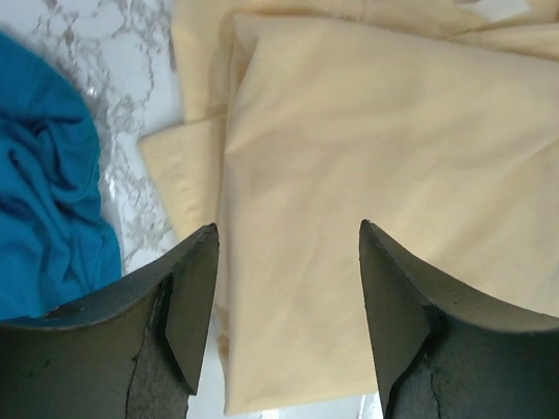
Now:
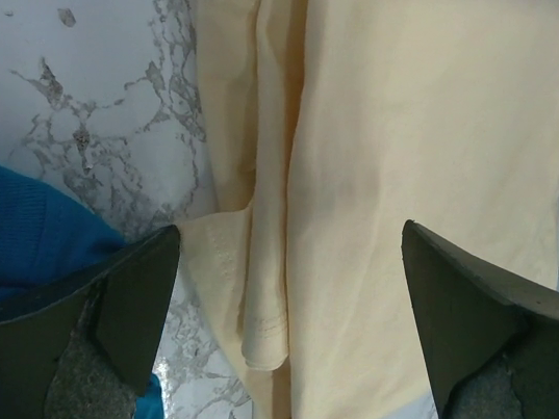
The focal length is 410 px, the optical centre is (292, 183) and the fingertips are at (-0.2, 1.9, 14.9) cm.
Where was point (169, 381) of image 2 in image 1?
[128, 241]
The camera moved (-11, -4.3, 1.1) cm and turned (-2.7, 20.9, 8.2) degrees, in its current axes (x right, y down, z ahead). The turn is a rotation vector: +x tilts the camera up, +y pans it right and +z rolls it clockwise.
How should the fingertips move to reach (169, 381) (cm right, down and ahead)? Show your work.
In image 1: (128, 241)
Lens distortion: small
With the camera's turn undone = (128, 241) rotated by (2.7, -20.9, -8.2) degrees = (-71, 274)
Parallax in x = -71 - 169 = -240 px
Pixels from centre = -71 - 292 = -363 px
Depth = (focal length * move right - pixels from centre * move ahead) / parallax = (410 * (-11) - (-363) * 1.1) / (-240) = (-4510 - (-399.3)) / (-240) = -4110.7 / (-240) = 17.1 cm
Right of the camera ~ -5.2 cm
Down from the camera ~ 8.4 cm
Offset = (right, down, depth) - fingertips = (-5.2, 8.4, 17.1) - (-0.2, 1.9, 14.9) = (-5.0, 6.5, 2.2) cm
Between the fingers? no
